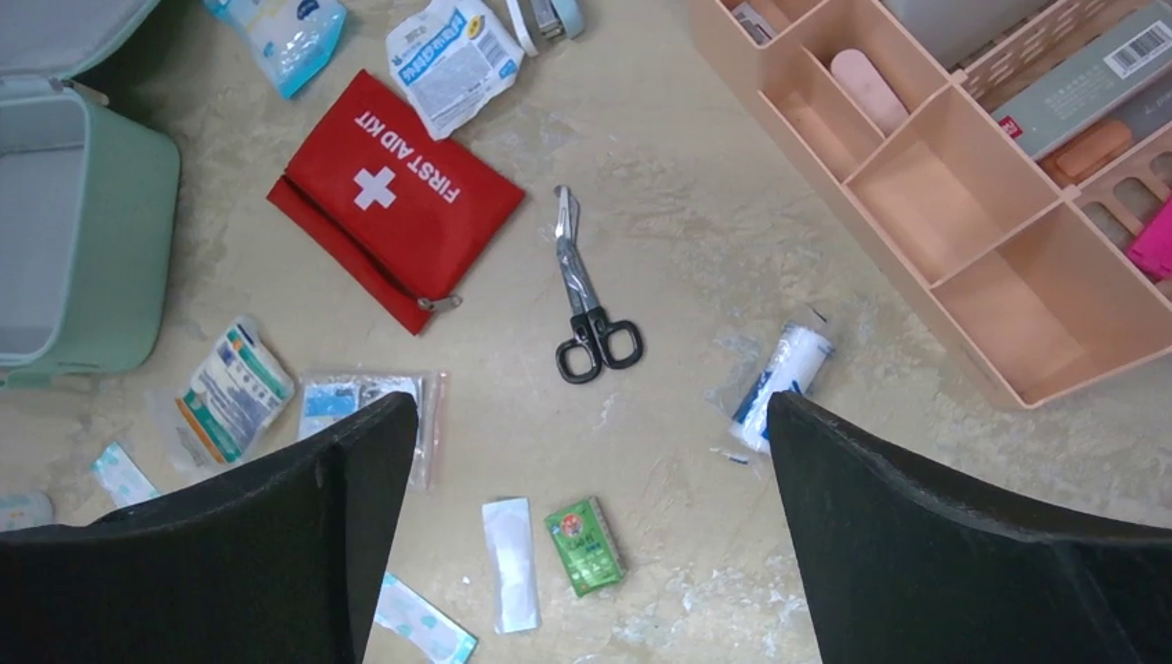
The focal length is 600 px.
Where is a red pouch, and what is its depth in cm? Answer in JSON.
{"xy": [397, 199], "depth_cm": 46.2}
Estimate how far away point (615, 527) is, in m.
0.41
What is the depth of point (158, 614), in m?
0.06
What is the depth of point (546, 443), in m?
0.43
